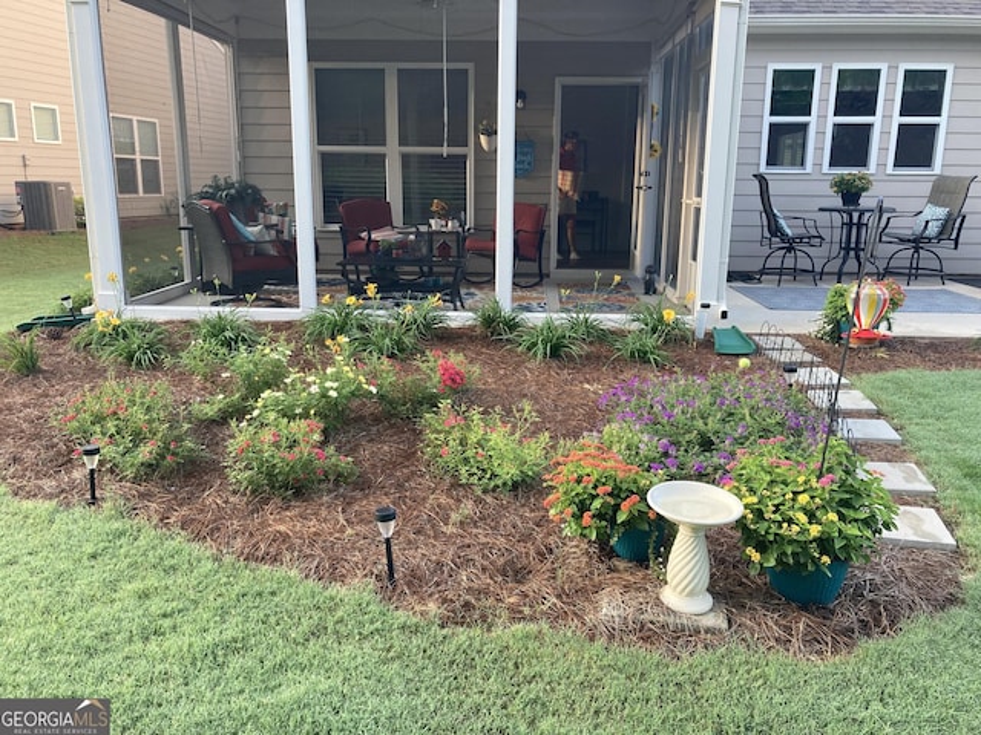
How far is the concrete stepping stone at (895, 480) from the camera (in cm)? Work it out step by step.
Edge pixels: (864, 466), (935, 492)
Real size ≈ 35.1 cm
Size in the image = √((935 − 864)² + (492 − 466)²) = 76 px
Focal length ≈ 750 px
Depth = focal length × real size ÷ size in the image = 750 × 35.1 ÷ 76 = 346.4 cm
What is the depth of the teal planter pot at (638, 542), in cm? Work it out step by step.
Edge pixels: (613, 544), (662, 544)
Real size ≈ 18.1 cm
Size in the image = 662 − 613 = 49 px
Depth = focal length × real size ÷ size in the image = 750 × 18.1 ÷ 49 = 277.0 cm
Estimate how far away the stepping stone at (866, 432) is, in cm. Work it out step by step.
Edge pixels: (838, 432), (899, 435)
Real size ≈ 32.7 cm
Size in the image = √((899 − 838)² + (435 − 432)²) = 61 px
Depth = focal length × real size ÷ size in the image = 750 × 32.7 ÷ 61 = 402.0 cm
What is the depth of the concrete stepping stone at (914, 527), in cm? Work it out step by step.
Edge pixels: (882, 535), (956, 541)
Real size ≈ 29.9 cm
Size in the image = √((956 − 882)² + (541 − 535)²) = 74 px
Depth = focal length × real size ÷ size in the image = 750 × 29.9 ÷ 74 = 303.0 cm
